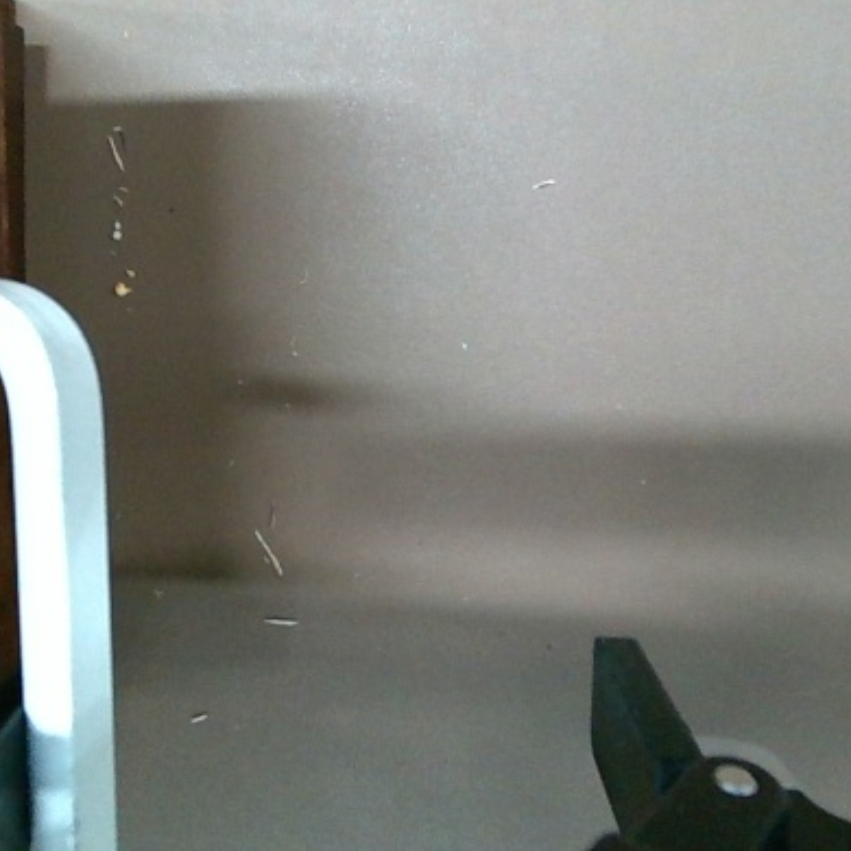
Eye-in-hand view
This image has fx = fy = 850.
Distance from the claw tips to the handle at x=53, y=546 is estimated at 0.069 m.
